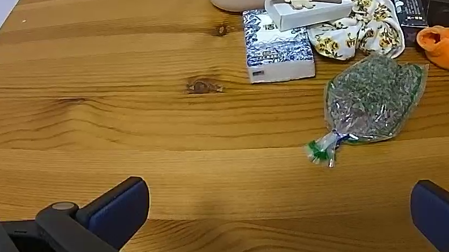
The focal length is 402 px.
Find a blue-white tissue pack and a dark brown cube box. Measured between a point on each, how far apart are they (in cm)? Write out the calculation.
Blue-white tissue pack: at (277, 54), depth ≈ 27.7 cm
Dark brown cube box: at (444, 3), depth ≈ 29.9 cm
Gap across the image ≈ 14.0 cm
Depth gap = 29.9 - 27.7 = 2.2 cm
Distance = sqrt(gap across the image^2 + depth gap^2) = sqrt(14.0^2 + 2.2^2) = 14.2 cm
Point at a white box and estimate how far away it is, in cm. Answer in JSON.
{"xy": [308, 11], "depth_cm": 28.8}
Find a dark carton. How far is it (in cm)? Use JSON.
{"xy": [409, 7], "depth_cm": 30.9}
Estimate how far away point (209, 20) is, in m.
0.342
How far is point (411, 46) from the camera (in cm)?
31.1
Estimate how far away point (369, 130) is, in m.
0.241
